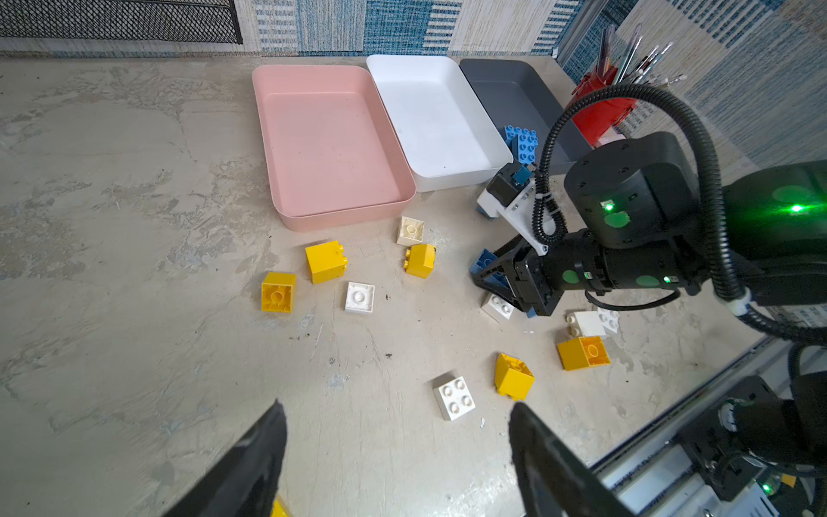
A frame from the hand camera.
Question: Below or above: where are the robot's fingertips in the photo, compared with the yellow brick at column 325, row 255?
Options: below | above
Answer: below

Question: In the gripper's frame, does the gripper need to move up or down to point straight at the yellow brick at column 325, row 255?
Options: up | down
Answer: down

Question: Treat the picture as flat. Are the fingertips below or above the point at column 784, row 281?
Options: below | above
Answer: below

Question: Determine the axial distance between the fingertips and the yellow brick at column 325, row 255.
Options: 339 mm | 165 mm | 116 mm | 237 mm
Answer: 237 mm

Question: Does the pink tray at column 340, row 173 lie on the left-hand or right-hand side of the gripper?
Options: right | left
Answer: left

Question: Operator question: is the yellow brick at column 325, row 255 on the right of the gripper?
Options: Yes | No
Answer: No

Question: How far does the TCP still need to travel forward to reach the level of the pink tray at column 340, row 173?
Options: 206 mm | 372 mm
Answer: 372 mm

